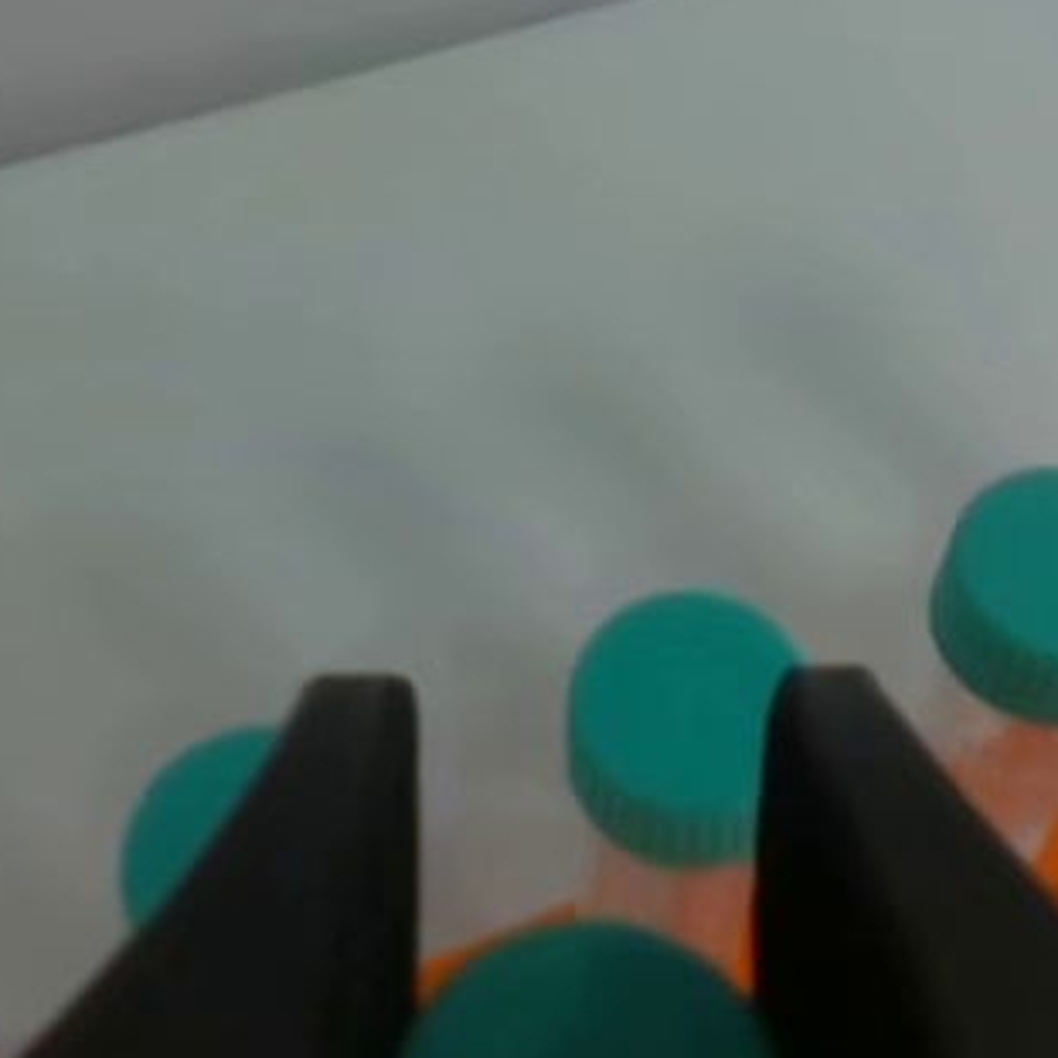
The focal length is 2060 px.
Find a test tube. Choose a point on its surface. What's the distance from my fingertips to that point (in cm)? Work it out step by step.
Where the fingertips would meet: pixel (593, 822), depth ≈ 12.4 cm
Test tube: pixel (586, 1032), depth ≈ 10.0 cm
Ahead = object depth - fingertip depth = 10.0 - 12.4 = -2.4 cm
Right of the fingertips ≈ -0.1 cm
Down from the fingertips ≈ 0.4 cm
Total distance = √(ahead² + right² + down²) = √((-2.4)² + (-0.1)² + 0.4²) = 2.4 cm
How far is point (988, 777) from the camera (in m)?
0.191
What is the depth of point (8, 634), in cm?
29.9
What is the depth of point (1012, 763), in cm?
18.7
